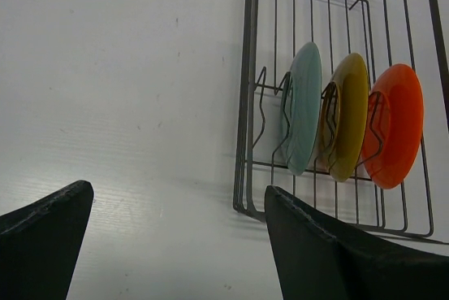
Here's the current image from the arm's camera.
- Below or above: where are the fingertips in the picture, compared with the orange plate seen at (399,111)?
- The fingertips appear below the orange plate seen at (399,111) in the picture.
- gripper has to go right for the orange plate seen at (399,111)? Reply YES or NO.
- YES
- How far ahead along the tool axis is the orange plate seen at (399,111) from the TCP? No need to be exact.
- Depth-wise, along the approach, the orange plate seen at (399,111) lies in front of the fingers by 7 in.
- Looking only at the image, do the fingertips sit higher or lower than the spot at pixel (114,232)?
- The fingertips are higher in the image.
